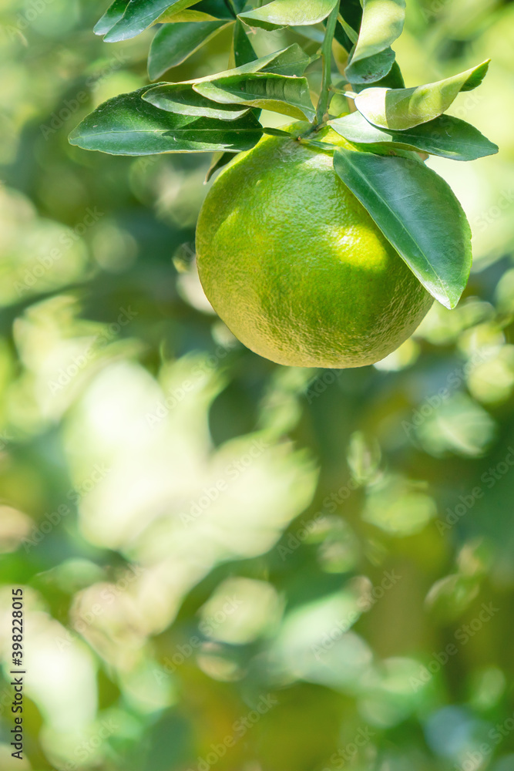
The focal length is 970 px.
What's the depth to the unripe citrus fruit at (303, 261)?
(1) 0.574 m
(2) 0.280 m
2
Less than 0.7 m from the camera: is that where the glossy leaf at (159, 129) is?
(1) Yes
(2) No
1
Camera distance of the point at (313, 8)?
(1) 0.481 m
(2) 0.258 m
2
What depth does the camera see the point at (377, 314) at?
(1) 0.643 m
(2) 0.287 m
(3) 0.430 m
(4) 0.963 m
2
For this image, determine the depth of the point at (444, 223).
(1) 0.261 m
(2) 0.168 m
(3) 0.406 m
1
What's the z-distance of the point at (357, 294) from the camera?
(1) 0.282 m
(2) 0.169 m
1
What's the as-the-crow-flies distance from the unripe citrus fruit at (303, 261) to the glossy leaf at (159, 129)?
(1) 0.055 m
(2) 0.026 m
1
